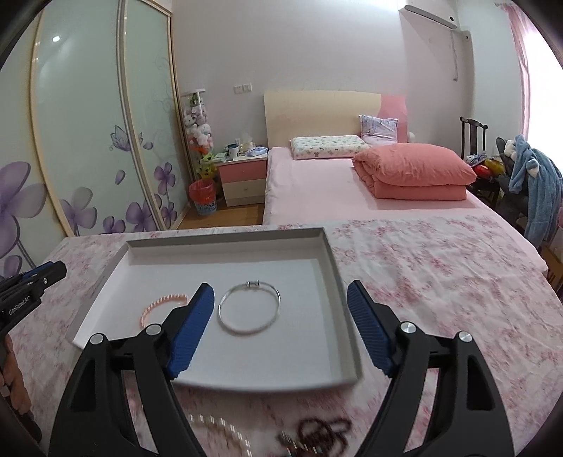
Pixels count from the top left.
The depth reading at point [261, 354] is 18.1 cm.
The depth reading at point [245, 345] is 19.0 cm.
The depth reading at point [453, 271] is 23.2 cm.
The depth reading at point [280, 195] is 117.6 cm.
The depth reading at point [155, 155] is 148.0 cm.
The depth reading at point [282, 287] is 25.1 cm.
